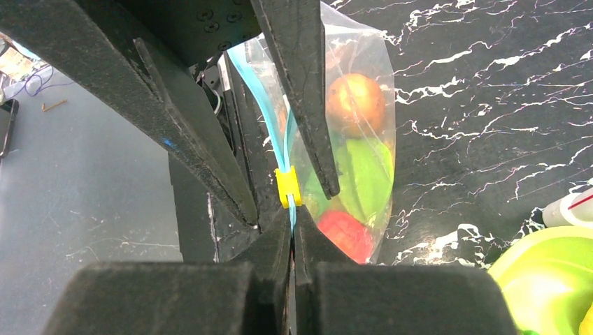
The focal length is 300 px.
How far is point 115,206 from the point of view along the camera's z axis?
0.483 meters

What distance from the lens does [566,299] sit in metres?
0.285

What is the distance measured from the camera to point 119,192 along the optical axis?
49.1cm

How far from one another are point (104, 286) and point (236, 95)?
1.618 ft

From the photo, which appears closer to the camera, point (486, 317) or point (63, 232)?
point (486, 317)

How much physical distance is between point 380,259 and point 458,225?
0.311 feet

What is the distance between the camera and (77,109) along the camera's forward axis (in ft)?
1.967

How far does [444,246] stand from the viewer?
0.334 meters

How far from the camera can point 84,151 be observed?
549mm

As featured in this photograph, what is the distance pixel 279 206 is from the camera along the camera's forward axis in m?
0.409

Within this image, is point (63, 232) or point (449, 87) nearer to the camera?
point (449, 87)

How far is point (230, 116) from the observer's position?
1.592 ft

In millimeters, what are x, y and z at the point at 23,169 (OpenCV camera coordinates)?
(-530, -3, 580)

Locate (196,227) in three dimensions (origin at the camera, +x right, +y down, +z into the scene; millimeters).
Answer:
(-143, 81, 428)

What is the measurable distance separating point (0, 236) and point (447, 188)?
2.392 feet

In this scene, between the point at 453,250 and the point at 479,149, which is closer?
the point at 453,250

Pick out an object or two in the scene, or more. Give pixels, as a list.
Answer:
- zipper (278,157)
- zip-top bag (381,84)

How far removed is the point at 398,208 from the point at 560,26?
319 mm
